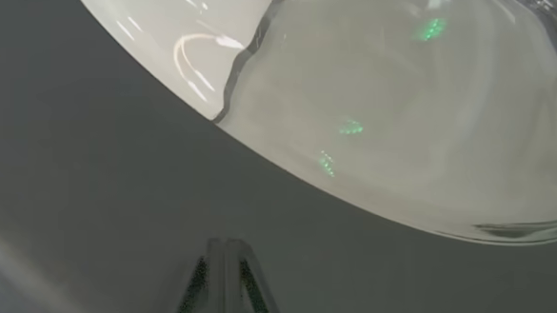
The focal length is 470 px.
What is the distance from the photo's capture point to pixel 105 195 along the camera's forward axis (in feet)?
0.33

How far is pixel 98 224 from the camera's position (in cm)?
9.7

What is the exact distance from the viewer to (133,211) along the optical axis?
0.335 ft

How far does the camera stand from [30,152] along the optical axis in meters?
0.10

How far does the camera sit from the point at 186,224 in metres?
0.11

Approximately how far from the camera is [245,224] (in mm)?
116

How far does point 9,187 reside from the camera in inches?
3.60

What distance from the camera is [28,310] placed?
0.281ft

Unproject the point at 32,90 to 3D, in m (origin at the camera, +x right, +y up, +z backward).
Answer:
(-0.059, 0.016, -0.107)

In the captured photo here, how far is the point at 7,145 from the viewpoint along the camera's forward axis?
0.10m
